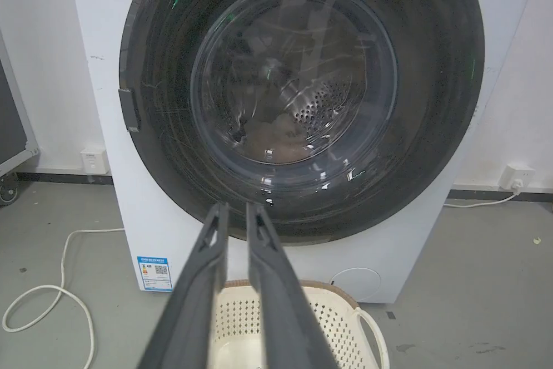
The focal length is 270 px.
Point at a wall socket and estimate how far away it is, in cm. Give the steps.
Position in the image: (518, 171)
Opposite edges: (503, 172), (529, 183)
Size in the image = √((529 - 503)² + (183 - 172)²) = 28 px
True size ≈ 11.2 cm
Distance from the camera = focal length × true size / size in the image = 270 × 11.2 / 28 = 108.0 cm
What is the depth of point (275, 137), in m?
0.485
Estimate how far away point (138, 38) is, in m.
0.354
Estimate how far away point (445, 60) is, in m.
0.339
